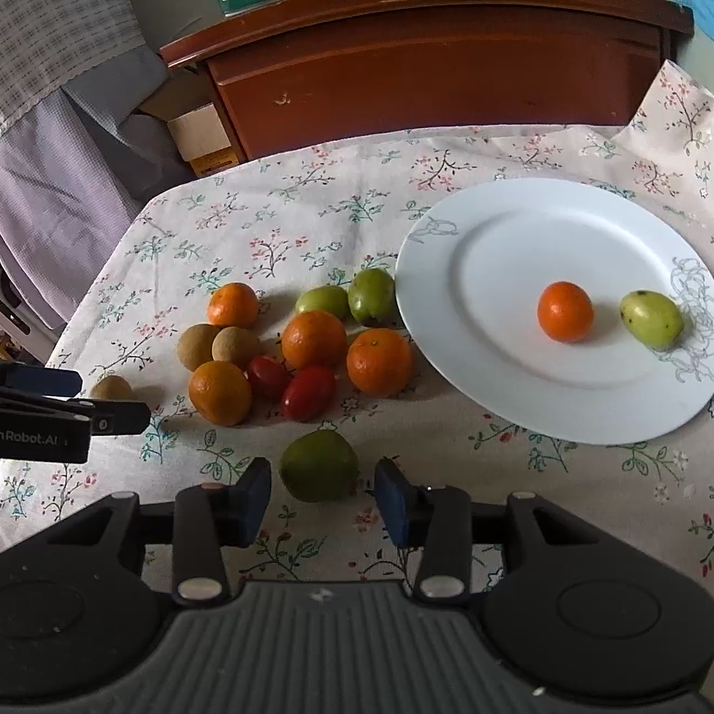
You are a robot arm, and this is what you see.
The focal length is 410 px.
If the robot picked up the small brown fruit at pixel column 195, row 345, it would carry it to the green fruit at pixel column 318, row 467 by moving it to the right in the frame.
The small brown fruit at pixel column 195, row 345, as compared with the white plate at pixel column 477, row 263, is found further to the left in the image.
the green fruit at pixel column 318, row 467 is the destination; in depth from the camera, the small brown fruit at pixel column 195, row 345 goes closer
Vertical direction in the photo, the green fruit at pixel column 318, row 467 to the small brown fruit at pixel column 195, row 345: up.
Vertical direction of the white plate at pixel column 477, row 263 from the green fruit at pixel column 318, row 467 in the frame: up
